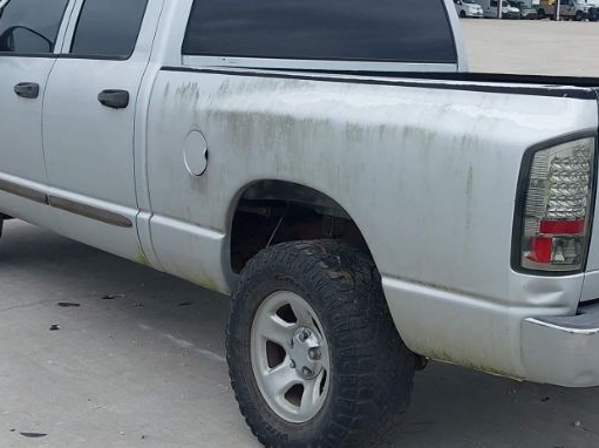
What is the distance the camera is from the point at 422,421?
4159 millimetres

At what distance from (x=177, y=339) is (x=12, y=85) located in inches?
62.5

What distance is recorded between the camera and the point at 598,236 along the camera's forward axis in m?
2.86

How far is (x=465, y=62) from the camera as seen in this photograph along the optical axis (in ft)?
17.8

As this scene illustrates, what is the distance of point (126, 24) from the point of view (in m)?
4.63

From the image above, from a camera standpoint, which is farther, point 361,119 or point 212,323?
point 212,323

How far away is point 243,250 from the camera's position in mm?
4274

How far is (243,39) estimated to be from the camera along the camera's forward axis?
4.49 m

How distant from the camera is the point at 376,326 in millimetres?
3416

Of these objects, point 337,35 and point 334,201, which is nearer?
point 334,201

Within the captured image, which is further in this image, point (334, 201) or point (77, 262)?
point (77, 262)

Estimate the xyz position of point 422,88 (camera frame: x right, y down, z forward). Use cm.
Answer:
(40, -43, 317)

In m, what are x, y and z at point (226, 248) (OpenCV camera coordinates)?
(-0.29, 0.10, 4.03)

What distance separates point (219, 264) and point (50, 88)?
151cm

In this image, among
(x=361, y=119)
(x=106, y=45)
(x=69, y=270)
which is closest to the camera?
(x=361, y=119)

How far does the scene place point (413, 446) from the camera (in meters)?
3.93

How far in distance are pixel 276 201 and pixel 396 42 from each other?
1.39m

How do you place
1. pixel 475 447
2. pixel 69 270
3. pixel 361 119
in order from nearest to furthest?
pixel 361 119 < pixel 475 447 < pixel 69 270

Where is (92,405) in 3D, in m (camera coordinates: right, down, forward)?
(-0.87, 0.77, 4.28)

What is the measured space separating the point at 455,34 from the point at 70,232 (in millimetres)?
2266

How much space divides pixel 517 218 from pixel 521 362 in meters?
0.45

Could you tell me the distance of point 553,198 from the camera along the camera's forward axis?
9.18 feet

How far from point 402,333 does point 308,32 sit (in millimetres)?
1894
